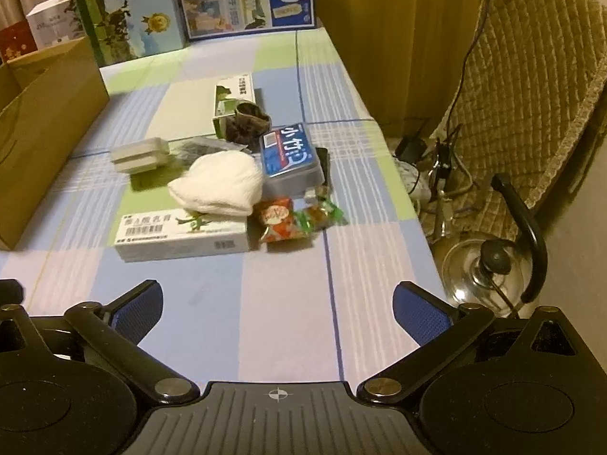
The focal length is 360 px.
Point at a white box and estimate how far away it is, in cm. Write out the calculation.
Pixel: (154, 235)
Edge pixels: (178, 208), (182, 257)
Size in pixels = sqrt((182 - 178)^2 + (257 - 208)^2) = 49 px
Real size: about 4.5 cm
Distance from the camera = focal length * real size / size in pixels = 360 * 4.5 / 49 = 33.1 cm
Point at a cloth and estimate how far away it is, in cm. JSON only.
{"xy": [224, 183], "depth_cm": 32.1}
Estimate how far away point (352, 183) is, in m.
0.37
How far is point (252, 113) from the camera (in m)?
0.41
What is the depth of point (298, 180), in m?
0.35
